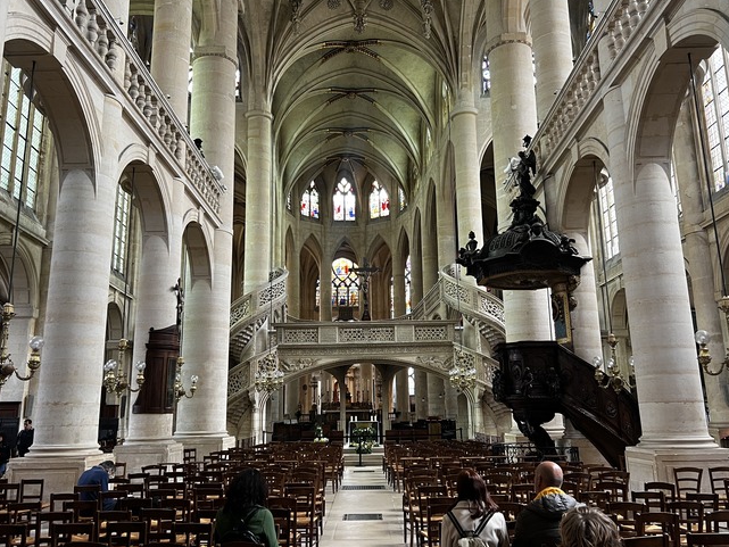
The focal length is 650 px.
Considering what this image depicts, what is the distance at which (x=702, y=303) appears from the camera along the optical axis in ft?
54.0

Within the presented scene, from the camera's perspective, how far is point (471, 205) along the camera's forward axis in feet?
79.9

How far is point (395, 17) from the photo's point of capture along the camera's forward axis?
28.2 meters

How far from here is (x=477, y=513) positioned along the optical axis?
155 inches

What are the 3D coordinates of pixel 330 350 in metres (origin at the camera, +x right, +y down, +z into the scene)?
(-1.26, 2.85, 24.12)

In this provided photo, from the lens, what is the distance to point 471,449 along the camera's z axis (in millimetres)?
14307

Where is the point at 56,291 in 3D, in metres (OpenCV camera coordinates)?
(-4.38, 0.26, 9.27)

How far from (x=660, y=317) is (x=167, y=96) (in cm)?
1073

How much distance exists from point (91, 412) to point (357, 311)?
124 ft

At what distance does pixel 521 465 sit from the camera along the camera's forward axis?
9586 millimetres

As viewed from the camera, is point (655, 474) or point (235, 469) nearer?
point (655, 474)

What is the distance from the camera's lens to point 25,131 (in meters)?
18.9

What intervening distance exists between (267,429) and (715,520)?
24.8m

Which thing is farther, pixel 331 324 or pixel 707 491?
pixel 331 324

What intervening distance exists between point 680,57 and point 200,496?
785cm

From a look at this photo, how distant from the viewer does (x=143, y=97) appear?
11771mm

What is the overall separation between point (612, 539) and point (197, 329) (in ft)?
50.0

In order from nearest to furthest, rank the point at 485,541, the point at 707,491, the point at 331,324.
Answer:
the point at 485,541
the point at 707,491
the point at 331,324

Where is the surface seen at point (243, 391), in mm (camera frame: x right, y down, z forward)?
(-4178, 4097, 22685)

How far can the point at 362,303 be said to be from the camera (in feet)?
145

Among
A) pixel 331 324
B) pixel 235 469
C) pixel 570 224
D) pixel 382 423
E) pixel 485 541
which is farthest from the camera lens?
pixel 382 423

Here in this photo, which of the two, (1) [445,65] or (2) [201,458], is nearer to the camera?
(2) [201,458]

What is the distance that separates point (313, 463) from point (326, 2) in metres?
22.3
